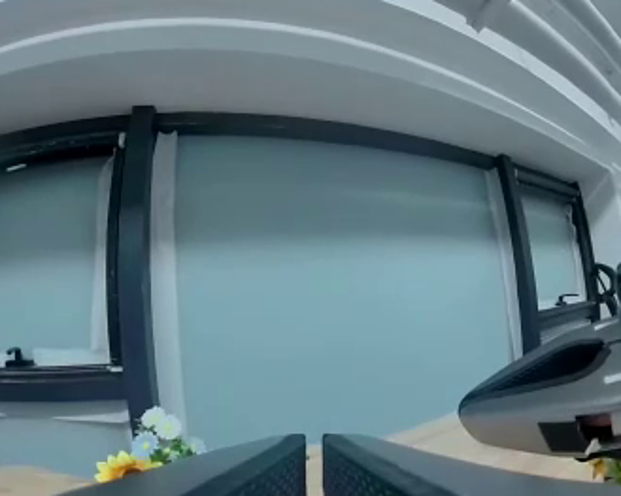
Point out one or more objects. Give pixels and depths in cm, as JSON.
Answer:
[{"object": "glazed wall", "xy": [325, 304], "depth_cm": 97.1}]

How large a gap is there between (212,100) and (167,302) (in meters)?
0.69

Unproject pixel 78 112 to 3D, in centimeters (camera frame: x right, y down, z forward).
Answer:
(-79.2, -49.8, 80.4)

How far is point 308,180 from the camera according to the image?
1076 millimetres

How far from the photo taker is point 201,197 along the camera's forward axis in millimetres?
953

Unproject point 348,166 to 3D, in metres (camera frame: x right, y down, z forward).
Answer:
(0.150, -0.330, 1.141)

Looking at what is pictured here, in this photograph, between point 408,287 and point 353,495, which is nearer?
point 353,495

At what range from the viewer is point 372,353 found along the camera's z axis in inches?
38.16

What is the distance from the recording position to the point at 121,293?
2.357 ft

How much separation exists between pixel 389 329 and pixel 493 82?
1156 mm

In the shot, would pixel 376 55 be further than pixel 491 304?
No

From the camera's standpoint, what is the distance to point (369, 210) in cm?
111.6

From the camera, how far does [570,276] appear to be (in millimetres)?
1469

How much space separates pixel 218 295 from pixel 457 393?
1051 mm

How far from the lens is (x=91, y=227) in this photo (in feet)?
2.69

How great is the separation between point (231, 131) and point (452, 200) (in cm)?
100.0

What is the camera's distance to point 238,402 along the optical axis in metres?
0.82

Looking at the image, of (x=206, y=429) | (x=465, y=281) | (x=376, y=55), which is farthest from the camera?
(x=465, y=281)
